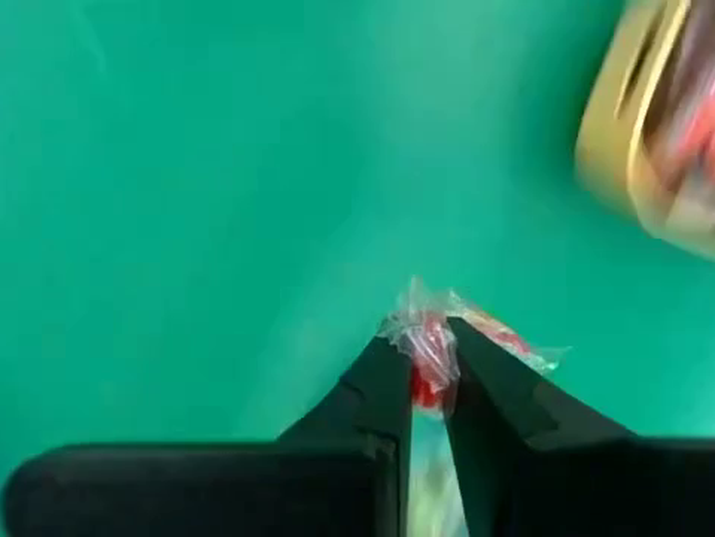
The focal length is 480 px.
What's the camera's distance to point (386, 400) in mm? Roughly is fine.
around 69 mm

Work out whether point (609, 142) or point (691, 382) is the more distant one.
point (691, 382)

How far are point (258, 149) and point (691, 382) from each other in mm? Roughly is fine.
around 258 mm

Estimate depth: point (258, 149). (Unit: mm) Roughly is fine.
around 213 mm

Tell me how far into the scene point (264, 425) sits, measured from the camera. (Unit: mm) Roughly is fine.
around 243 mm

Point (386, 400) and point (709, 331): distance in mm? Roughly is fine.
around 261 mm

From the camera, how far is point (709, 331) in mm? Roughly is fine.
around 252 mm

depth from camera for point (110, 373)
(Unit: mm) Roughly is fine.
around 230 mm

